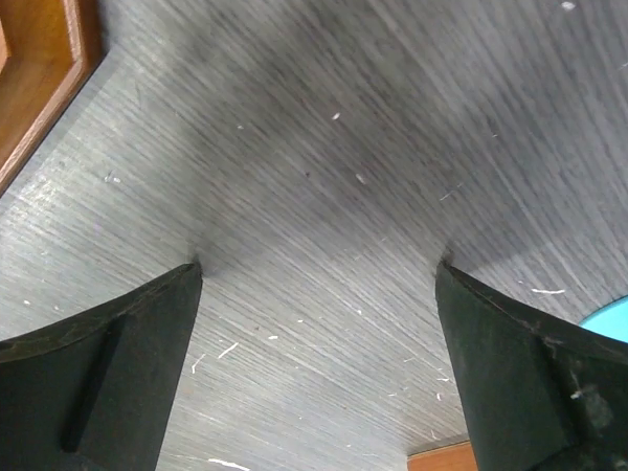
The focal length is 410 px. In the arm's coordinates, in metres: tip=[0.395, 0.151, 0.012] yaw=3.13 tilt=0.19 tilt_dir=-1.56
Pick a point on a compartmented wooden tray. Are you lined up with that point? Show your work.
Compartmented wooden tray: at (47, 46)
Spot straight below the gripper: (316, 273)
Offset right in the picture ≈ -0.057 m
Offset up in the picture ≈ 0.082 m
Picture right, in the arm's axes = (cos(yaw), sin(yaw)) = (cos(3.13), sin(3.13)) = (-1.000, 0.012)
Picture up, in the arm's axes = (-sin(yaw), cos(yaw)) = (-0.012, -1.000)
Move = offset right * picture right + offset up * picture up = -0.057 * (-1.000, 0.012) + 0.082 * (-0.012, -1.000) = (0.056, -0.083) m
Target = tip + move = (0.395, 0.151) + (0.056, -0.083) = (0.451, 0.068) m
Distance to move = sqrt(0.056^2 + (-0.083)^2) = 0.100 m
Lined up (within 0.02 m)? 0.100 >= 0.02, so no
